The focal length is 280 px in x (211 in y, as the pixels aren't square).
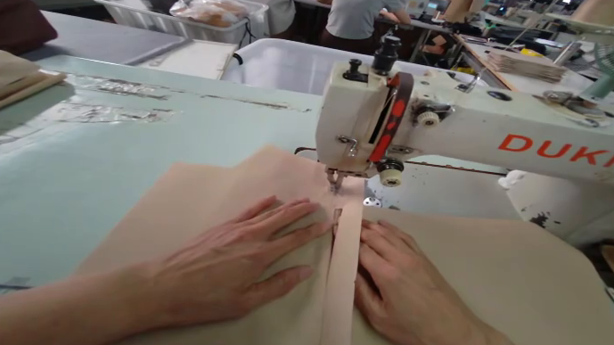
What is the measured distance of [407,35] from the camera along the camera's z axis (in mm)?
1778

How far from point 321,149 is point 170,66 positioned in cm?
63.0

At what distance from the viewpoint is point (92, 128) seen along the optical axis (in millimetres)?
430

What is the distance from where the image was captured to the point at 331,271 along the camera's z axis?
0.289 m

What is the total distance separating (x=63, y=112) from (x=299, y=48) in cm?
92.2

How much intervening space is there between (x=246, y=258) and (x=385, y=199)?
18.5cm

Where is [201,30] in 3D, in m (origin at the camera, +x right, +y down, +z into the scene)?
(-0.506, -0.889, 1.248)

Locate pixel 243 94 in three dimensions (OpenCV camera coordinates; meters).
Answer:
(-0.124, -0.203, 0.544)

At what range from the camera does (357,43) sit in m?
1.543

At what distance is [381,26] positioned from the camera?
1.917 metres

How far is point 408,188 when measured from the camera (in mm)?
390

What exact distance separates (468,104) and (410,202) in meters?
0.218

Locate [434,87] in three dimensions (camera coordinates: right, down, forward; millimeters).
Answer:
(102, -88, 195)

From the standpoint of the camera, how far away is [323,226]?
32.4 centimetres

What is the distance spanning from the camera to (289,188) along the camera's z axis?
1.201 ft

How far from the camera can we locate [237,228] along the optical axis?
11.35 inches

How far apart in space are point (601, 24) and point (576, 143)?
0.305 metres

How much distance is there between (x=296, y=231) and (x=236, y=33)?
1.383 m
